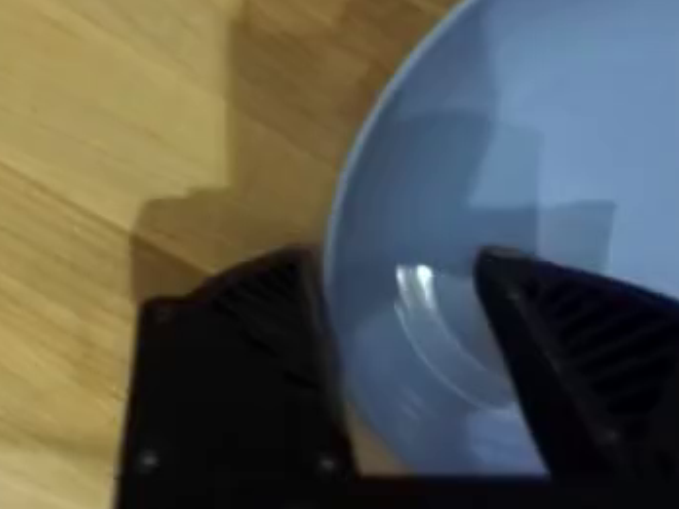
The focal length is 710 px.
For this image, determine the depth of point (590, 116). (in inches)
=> 8.2 inches.
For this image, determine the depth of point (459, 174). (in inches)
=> 8.1 inches.
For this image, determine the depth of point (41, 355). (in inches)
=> 8.1 inches.
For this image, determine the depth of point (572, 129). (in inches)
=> 8.2 inches.
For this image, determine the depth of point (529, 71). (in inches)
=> 7.9 inches.
